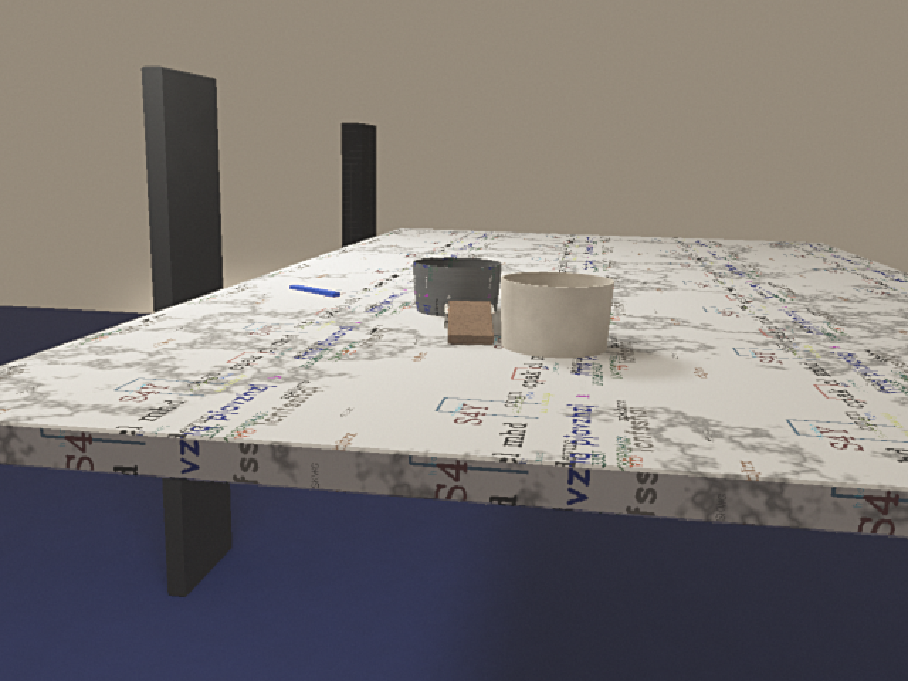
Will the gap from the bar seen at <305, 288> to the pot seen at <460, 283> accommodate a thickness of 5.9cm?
yes
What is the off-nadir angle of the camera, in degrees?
78°
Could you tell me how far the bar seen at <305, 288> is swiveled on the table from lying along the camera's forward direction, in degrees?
48°
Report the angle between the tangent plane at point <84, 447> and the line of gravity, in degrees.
0°
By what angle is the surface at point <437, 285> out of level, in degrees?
86°
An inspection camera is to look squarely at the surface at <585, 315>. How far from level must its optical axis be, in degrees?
3°
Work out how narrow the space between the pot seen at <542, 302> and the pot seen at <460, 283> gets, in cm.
10.6cm
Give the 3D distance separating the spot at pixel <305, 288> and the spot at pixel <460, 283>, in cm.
25.8cm
